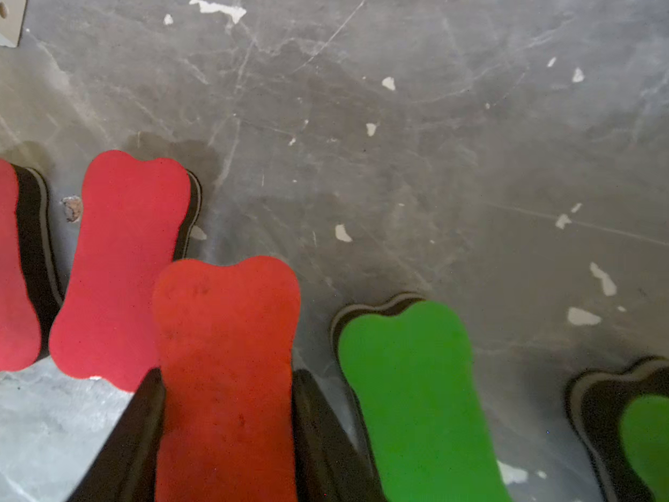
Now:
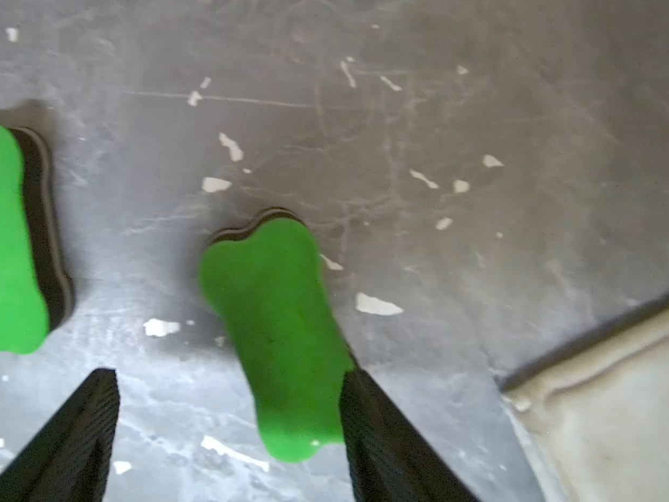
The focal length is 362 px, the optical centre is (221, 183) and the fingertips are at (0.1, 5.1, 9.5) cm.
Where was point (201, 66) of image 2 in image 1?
[573, 191]
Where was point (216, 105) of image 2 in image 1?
[587, 232]
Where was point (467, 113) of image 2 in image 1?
out of view
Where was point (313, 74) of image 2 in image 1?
out of view
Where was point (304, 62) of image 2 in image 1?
out of view
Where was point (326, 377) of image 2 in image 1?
out of view
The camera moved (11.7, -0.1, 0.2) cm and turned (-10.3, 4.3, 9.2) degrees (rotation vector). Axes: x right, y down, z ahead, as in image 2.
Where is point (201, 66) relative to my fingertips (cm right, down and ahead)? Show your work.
In image 1: (573, 191)
Lens distortion: small
Corrected for the turn = (573, 191) rotated by (10.3, -4.3, -9.2) degrees = (524, 75)
Parallax in x = 524 − 201 = 323 px
Pixels from centre = 524 − 221 = 303 px
Depth = (focal length × move right − pixels from centre × move ahead) / parallax = (362 × 11.7 − 303 × 0.2) / 323 = (4235.4 − 60.6) / 323 = 4174.8 / 323 = 12.9 cm
Right of the camera ≈ -0.7 cm
Down from the camera ≈ -3.9 cm
From the fingertips = (right, down, depth) − fingertips = (-0.7, -3.9, 12.9) − (0.1, 5.1, 9.5) = (-0.8, -9.0, 3.4) cm
If I closed now, would that point be between the fingertips? no
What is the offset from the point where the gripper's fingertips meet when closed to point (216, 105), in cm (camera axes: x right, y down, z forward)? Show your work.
In image 1: (587, 232)
Lens distortion: small
Corrected for the turn = (587, 232) rotated by (10.3, -4.3, -9.2) degrees = (536, 112)
Parallax in x = 536 − 216 = 320 px
Pixels from centre = 536 − 221 = 315 px
Depth = (focal length × move right − pixels from centre × move ahead) / parallax = (362 × 11.7 − 315 × 0.2) / 320 = (4235.4 − 63) / 320 = 4172.4 / 320 = 13.0 cm
Right of the camera ≈ -0.2 cm
Down from the camera ≈ -2.6 cm
From the fingertips = (right, down, depth) − fingertips = (-0.2, -2.6, 13.0) − (0.1, 5.1, 9.5) = (-0.3, -7.7, 3.5) cm
If I closed now, would that point be between the fingertips? no
